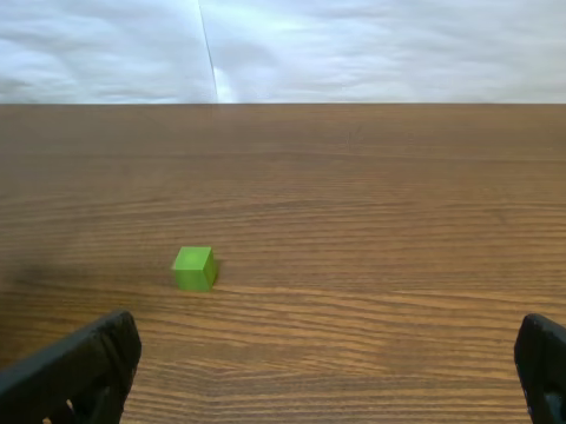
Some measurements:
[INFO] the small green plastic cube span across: 0.034 metres
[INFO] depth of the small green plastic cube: 0.316 metres
